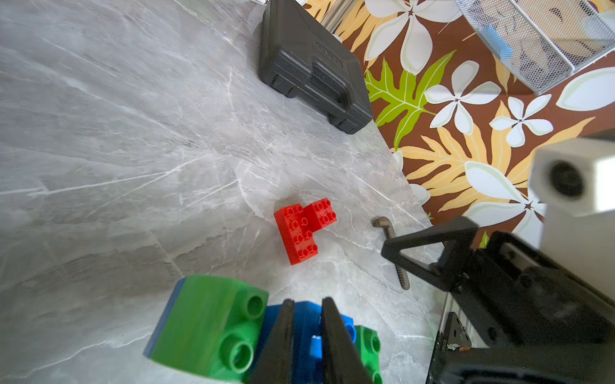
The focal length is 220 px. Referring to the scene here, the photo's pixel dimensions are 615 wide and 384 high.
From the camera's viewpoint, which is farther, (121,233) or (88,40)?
(88,40)

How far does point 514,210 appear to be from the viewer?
498mm

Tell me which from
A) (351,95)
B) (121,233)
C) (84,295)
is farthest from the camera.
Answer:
(351,95)

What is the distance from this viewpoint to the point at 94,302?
149 mm

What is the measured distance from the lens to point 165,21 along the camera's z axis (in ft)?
0.915

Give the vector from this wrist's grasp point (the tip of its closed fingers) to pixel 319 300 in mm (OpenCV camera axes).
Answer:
(17, 77, 171)

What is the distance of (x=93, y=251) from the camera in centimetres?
15.8

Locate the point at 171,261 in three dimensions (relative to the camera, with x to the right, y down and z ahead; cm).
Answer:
(-11.5, 5.8, 18.6)

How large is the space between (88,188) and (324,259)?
251 millimetres

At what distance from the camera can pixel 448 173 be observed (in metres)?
0.569

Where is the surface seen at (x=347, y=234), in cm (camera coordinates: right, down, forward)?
(6.6, 6.7, 34.5)

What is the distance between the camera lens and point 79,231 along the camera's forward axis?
0.158 m

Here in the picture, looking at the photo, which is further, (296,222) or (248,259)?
(296,222)

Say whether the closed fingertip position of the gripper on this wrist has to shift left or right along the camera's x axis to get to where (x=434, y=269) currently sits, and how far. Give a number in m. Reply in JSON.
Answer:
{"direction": "right", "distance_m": 0.117}

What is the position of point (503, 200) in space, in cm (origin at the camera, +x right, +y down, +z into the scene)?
(46.6, 2.2, 50.8)

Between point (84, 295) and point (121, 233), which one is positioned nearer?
point (84, 295)

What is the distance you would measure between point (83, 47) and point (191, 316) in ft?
0.889

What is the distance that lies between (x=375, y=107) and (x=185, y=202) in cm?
59.5

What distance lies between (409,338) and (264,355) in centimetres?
37.4

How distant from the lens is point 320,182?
1.162 feet

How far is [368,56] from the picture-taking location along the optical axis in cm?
62.1

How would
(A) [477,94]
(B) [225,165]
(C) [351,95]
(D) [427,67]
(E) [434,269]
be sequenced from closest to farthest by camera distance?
(E) [434,269] → (B) [225,165] → (C) [351,95] → (A) [477,94] → (D) [427,67]

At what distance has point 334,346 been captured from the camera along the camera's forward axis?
68 mm

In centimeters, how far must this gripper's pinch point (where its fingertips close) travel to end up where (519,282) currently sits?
14.9

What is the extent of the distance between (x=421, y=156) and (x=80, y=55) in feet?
2.189

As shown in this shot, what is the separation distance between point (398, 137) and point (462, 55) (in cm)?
21.5

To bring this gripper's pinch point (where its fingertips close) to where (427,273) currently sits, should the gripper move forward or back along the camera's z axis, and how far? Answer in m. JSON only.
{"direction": "forward", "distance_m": 0.097}
